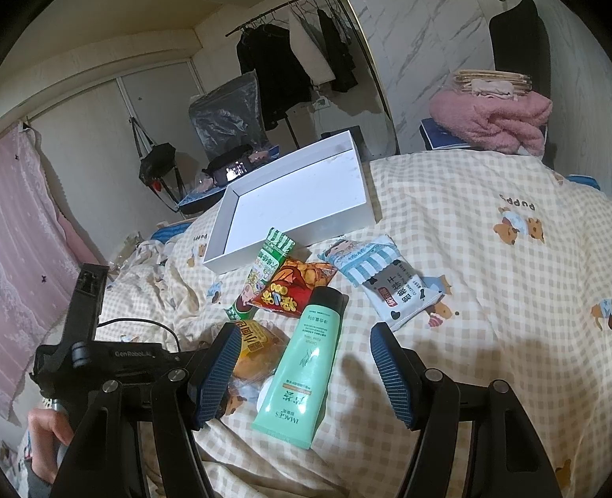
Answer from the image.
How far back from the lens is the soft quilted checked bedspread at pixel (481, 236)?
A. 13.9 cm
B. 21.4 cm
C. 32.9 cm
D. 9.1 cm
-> B.
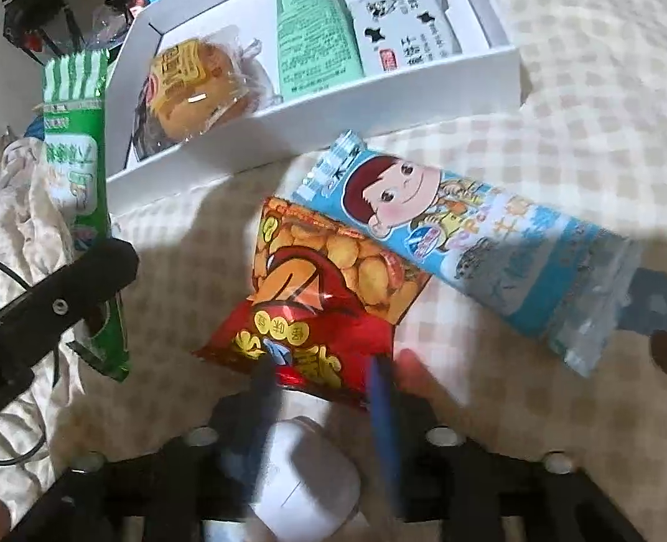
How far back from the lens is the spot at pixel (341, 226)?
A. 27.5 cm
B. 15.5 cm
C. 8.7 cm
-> B.
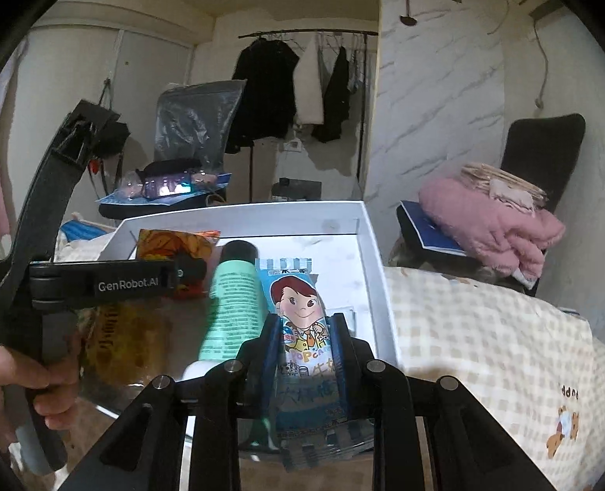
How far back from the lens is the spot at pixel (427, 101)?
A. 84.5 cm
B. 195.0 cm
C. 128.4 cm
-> A.
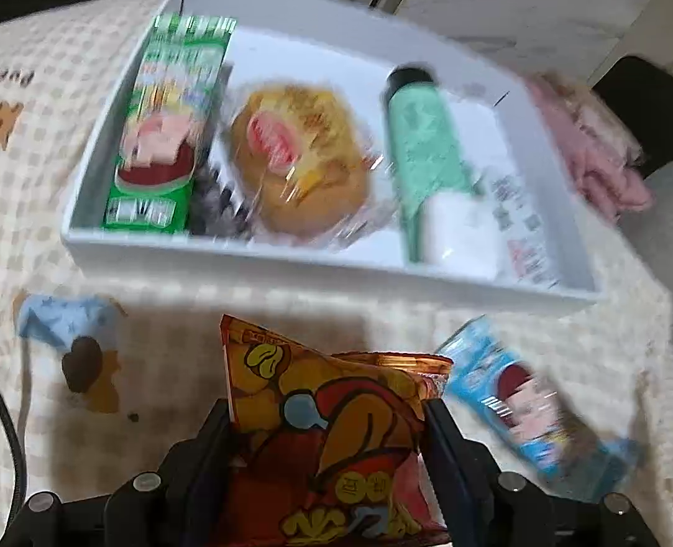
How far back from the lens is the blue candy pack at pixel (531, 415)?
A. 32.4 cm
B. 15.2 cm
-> B.
